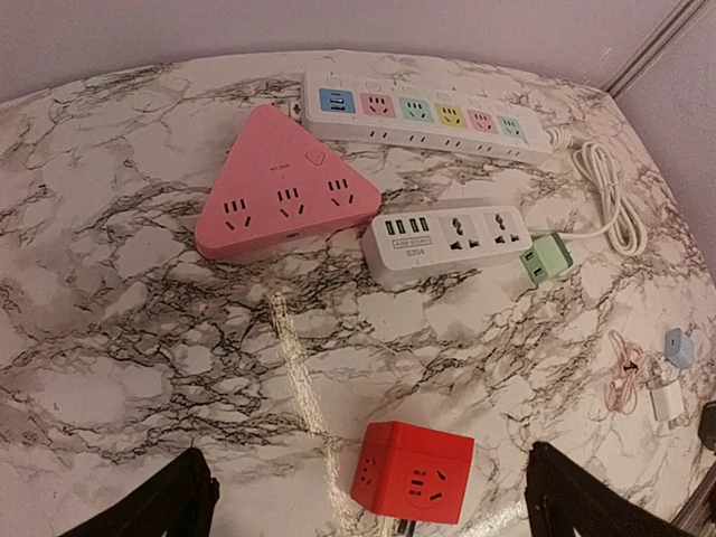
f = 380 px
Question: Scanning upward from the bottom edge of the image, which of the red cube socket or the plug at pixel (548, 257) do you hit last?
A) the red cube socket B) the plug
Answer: B) the plug

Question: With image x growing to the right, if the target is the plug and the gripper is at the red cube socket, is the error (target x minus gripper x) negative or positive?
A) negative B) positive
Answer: B) positive

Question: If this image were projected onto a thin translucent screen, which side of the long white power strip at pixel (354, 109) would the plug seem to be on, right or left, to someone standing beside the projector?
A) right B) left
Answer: A) right

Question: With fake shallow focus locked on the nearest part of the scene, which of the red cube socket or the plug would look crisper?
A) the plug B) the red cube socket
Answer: B) the red cube socket

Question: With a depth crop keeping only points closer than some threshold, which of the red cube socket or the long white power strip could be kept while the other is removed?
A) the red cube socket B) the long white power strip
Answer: A) the red cube socket

